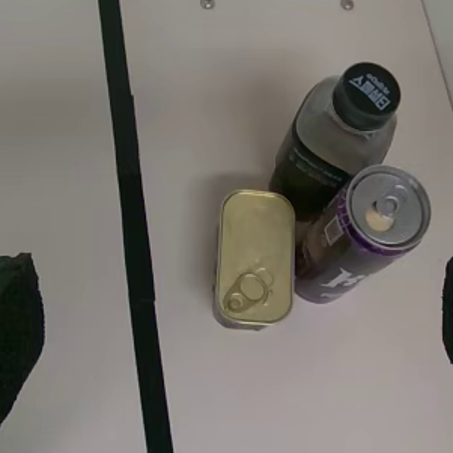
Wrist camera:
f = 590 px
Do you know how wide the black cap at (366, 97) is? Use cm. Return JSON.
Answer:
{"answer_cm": 3.8}
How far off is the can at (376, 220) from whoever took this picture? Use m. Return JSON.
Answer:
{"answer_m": 0.352}
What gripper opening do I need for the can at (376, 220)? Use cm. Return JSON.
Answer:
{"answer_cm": 5.2}
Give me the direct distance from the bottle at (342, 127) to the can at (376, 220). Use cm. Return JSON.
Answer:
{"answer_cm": 6.7}
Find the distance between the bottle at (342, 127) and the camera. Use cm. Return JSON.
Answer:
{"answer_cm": 37.6}
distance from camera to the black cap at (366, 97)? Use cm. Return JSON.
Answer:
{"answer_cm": 35.9}
